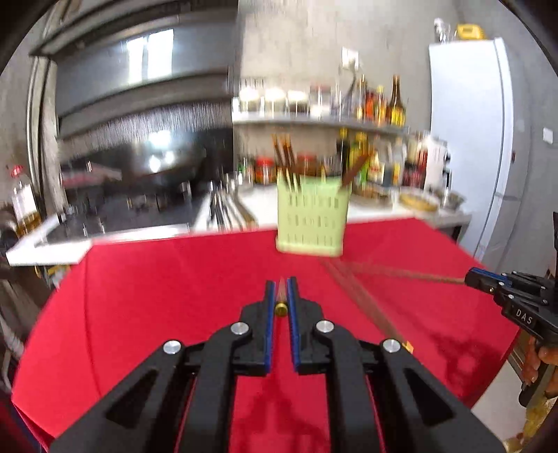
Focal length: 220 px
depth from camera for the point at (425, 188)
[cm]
Maybe 82.8 cm.
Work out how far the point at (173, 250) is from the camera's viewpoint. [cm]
I'd estimate 42.6 cm.
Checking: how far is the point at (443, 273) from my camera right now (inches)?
It's 13.9 in away.
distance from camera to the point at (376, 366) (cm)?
It's 6.1 cm away.
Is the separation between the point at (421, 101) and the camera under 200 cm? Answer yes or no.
Yes
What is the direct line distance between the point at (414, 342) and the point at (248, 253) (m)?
The distance is about 0.337 m.
